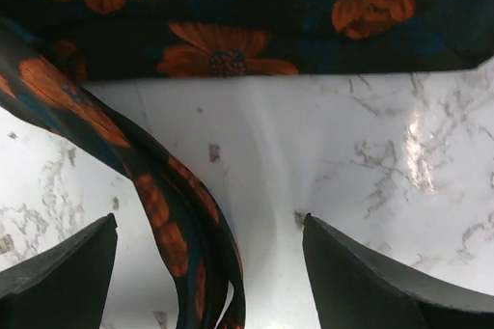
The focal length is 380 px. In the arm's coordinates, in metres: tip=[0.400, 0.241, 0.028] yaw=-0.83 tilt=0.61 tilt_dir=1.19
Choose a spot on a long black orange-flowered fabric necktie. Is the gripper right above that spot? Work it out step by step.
Long black orange-flowered fabric necktie: pixel (53, 14)
Where the gripper would land: (208, 225)
Offset right in the picture ≈ -0.057 m
Offset up in the picture ≈ 0.080 m
Picture right, in the arm's axes = (cos(yaw), sin(yaw)) = (cos(-0.83), sin(-0.83)) = (0.675, -0.738)
Picture up, in the arm's axes = (-sin(yaw), cos(yaw)) = (0.738, 0.675)
Move = offset right · picture right + offset up · picture up = -0.057 · (0.675, -0.738) + 0.080 · (0.738, 0.675) = (0.021, 0.096) m
Target = tip + move = (0.400, 0.241) + (0.021, 0.096) = (0.421, 0.337) m
Length of the move = √(0.021² + 0.096²) = 0.098 m
Lined up (within 0.02 m)? 0.098 ≥ 0.02, so no
